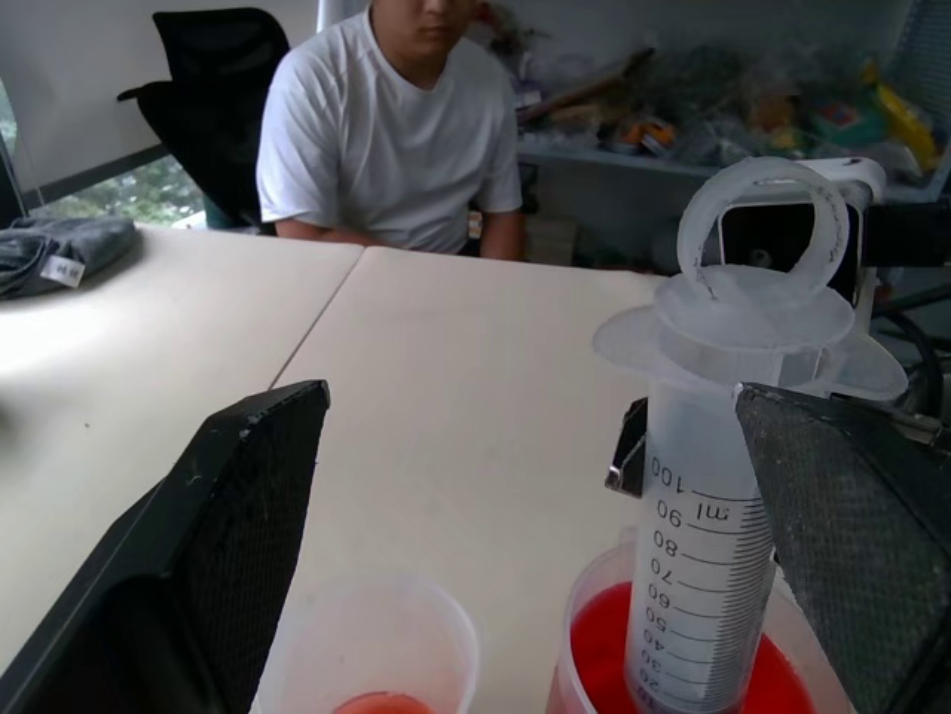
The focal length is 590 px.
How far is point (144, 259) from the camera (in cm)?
68.3
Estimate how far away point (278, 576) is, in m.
0.077
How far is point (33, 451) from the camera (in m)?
0.407
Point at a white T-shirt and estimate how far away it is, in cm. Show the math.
Location: (381, 156)
Endpoints: (266, 107), (516, 156)
Apparent span = sqrt((516 - 266)^2 + (156 - 107)^2) = 255 px
Actual span: about 44.3 cm
Depth = focal length * actual span / apparent span = 590 * 44.3 / 255 = 102.5 cm
